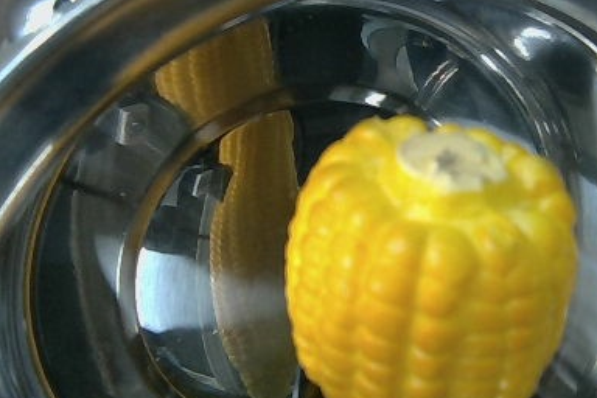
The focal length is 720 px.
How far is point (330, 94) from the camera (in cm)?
24.6
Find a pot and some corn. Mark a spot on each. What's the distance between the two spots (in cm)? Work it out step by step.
Pot: at (41, 328), depth ~ 21.9 cm
Corn: at (431, 266), depth ~ 11.3 cm
Gap across the image ~ 11.5 cm
Depth gap = 21.9 - 11.3 = 10.6 cm
Straight-line distance = sqrt(gap across the image**2 + depth gap**2) = sqrt(11.5**2 + 10.6**2) = 15.6 cm
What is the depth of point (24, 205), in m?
0.141
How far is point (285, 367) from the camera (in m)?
0.250
